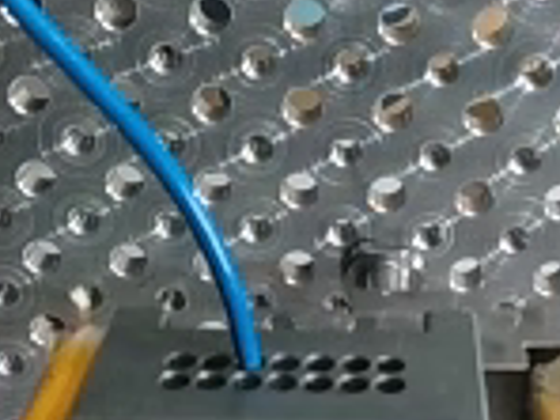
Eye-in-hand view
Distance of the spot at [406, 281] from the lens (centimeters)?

Its depth is about 26.9 cm.

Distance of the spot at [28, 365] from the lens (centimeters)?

Its depth is about 28.5 cm.

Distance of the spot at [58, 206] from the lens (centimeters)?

Its depth is about 26.6 cm.

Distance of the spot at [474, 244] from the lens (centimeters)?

Its depth is about 26.4 cm.

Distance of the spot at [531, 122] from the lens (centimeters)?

Its depth is about 25.1 cm.

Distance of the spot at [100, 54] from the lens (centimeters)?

Its depth is about 25.0 cm.

